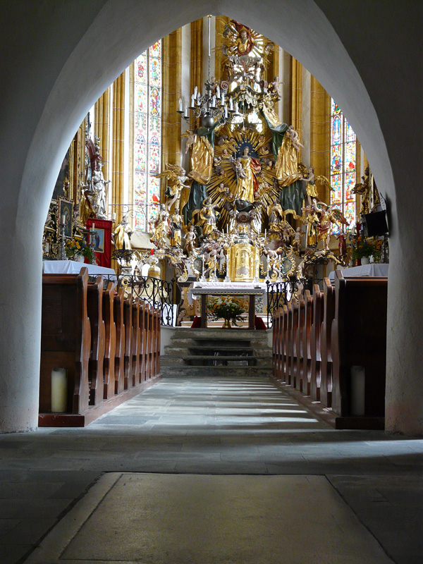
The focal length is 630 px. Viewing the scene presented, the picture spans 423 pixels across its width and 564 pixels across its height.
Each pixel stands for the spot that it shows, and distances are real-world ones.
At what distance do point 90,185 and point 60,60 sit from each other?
36.4 ft

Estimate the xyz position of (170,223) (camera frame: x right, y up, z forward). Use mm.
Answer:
(-1153, 1654, 17828)

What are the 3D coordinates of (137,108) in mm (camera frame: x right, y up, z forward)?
(-2242, 5288, 19078)

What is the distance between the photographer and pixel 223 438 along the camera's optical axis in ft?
12.5

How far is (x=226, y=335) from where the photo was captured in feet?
37.8

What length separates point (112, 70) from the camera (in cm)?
470

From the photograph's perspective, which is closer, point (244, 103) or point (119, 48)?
point (119, 48)

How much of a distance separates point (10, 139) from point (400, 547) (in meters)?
3.14

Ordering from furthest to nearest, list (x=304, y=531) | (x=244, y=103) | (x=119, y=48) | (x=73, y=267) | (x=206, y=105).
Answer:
(x=244, y=103) → (x=206, y=105) → (x=73, y=267) → (x=119, y=48) → (x=304, y=531)

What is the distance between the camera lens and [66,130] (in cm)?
438

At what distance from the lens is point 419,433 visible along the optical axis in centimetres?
384

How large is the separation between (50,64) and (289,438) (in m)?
2.73

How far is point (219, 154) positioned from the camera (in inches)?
758

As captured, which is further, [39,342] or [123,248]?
[123,248]

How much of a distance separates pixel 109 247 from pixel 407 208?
11765 millimetres

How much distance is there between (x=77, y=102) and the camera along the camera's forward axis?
4.37 metres

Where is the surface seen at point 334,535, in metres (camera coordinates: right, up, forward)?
(0.38, -0.79, 1.96)

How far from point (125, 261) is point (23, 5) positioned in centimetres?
1264

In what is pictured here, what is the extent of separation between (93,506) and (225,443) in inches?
56.9

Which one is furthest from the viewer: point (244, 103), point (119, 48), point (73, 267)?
point (244, 103)

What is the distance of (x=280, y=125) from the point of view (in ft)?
62.9

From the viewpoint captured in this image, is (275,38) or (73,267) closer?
(275,38)

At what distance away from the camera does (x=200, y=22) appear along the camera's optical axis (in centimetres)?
1986
